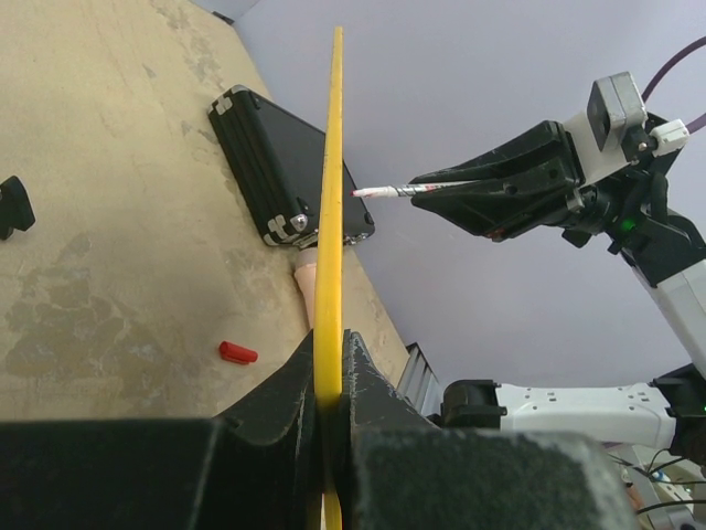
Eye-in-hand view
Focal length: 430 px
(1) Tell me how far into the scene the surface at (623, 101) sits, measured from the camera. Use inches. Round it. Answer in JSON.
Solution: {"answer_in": 12}
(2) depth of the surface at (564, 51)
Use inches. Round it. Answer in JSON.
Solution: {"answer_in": 27}
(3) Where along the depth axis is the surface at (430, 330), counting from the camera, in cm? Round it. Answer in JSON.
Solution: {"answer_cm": 85}
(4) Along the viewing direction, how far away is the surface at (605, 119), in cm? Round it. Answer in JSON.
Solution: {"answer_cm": 31}
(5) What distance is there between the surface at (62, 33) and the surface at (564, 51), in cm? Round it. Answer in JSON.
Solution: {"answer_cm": 70}
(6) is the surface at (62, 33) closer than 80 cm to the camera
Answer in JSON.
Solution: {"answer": true}
